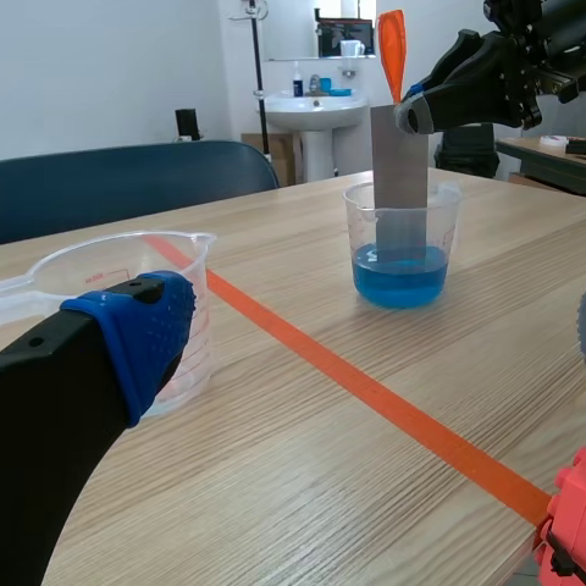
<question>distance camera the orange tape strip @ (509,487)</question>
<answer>22.7 cm</answer>
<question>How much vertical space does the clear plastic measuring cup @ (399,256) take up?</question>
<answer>8.6 cm</answer>
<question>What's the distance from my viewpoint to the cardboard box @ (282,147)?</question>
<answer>273.8 cm</answer>
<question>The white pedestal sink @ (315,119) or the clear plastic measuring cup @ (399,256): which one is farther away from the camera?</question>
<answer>the white pedestal sink</answer>
